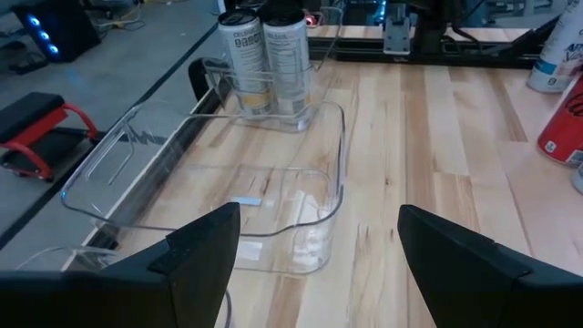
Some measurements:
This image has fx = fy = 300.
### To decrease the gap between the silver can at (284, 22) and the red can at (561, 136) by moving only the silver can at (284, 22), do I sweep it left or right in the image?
right

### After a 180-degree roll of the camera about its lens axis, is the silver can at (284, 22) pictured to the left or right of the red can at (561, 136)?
right

